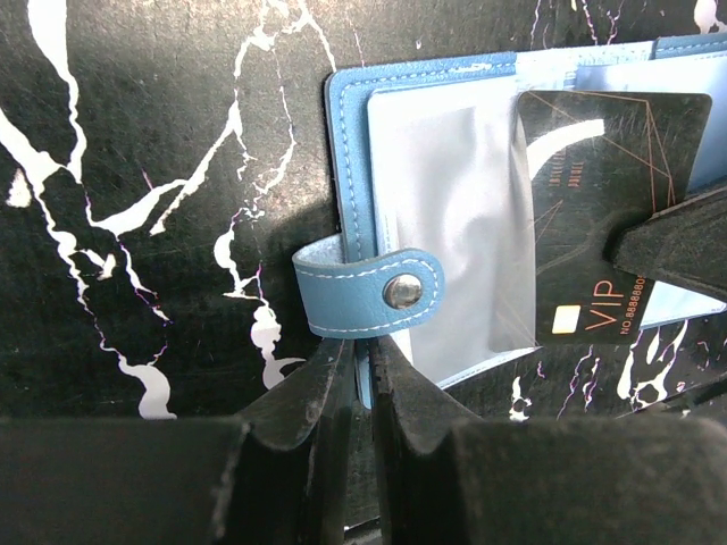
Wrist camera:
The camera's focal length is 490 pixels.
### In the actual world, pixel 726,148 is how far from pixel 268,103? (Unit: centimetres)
15 cm

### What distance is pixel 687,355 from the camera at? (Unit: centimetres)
24 cm

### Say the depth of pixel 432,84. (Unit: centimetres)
13 cm

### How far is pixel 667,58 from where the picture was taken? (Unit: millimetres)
151 mm

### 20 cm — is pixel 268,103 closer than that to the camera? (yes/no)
Yes

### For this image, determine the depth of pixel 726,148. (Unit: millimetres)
160 mm

